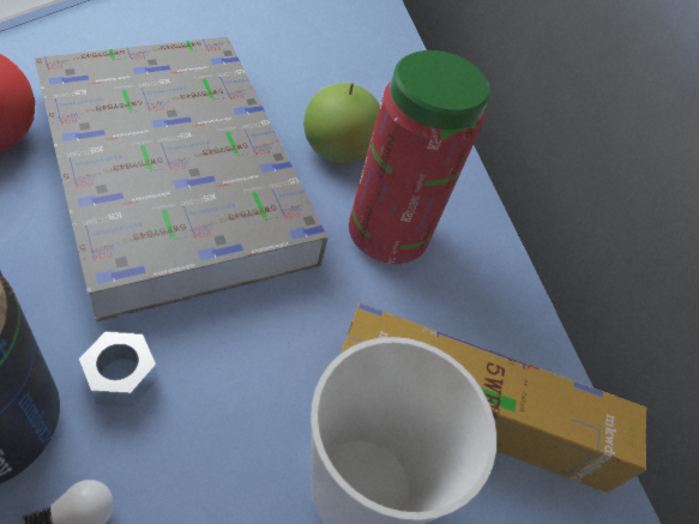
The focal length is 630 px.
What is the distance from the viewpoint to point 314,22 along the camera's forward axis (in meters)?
0.650

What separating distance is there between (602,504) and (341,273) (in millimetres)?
226

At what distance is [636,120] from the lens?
0.657 metres

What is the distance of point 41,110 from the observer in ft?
1.673

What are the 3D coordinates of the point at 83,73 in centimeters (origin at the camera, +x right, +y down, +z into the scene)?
(-21.2, -15.0, 49.4)

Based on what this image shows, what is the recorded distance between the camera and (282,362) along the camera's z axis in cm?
41.5

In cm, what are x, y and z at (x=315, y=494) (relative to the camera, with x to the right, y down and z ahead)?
(-1.8, 12.4, 33.7)

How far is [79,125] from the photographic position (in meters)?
0.461

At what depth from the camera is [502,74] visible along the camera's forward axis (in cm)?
89.0

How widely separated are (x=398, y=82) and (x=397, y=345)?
0.156 m

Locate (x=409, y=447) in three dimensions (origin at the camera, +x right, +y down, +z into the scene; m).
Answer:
(0.035, 0.109, 0.371)

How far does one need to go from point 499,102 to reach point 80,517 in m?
0.773

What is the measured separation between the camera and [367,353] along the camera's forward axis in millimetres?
317

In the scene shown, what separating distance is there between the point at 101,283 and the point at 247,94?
0.689 feet

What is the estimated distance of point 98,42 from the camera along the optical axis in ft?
1.880

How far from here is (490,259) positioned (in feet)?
1.639
